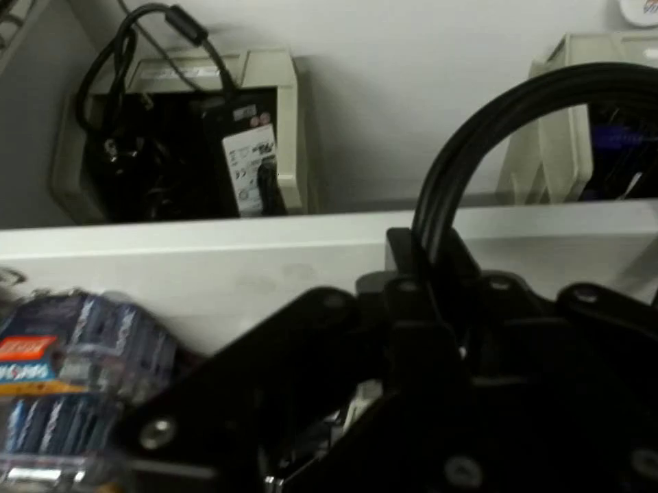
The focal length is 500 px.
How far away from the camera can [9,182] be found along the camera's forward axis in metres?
0.396

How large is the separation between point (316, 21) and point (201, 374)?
0.455 meters

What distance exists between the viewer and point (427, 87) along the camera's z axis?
0.533m

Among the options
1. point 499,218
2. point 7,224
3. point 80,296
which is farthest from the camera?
point 7,224

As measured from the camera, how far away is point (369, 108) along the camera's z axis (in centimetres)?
55.8

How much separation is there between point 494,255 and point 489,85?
0.349 metres

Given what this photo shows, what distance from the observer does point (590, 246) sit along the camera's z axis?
0.225 meters

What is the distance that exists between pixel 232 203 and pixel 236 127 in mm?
74

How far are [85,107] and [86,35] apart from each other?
0.094 meters

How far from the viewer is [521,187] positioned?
518 millimetres

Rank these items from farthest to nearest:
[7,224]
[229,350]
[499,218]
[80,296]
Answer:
[7,224], [80,296], [499,218], [229,350]

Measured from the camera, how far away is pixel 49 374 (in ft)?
0.888

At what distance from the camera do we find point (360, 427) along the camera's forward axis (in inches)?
3.39

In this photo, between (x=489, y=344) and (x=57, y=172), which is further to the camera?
(x=57, y=172)

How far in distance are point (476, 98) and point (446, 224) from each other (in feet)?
1.432

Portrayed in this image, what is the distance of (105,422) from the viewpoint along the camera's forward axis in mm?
266

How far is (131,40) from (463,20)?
0.305 m

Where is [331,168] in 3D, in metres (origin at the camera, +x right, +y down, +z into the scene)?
(0.003, -0.098, 0.631)

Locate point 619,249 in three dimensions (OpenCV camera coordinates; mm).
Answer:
(133, 1, 225)

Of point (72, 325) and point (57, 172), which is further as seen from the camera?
point (57, 172)

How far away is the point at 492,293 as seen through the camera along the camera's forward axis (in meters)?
0.123

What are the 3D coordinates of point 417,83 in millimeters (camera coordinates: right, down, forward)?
(93, -172, 529)
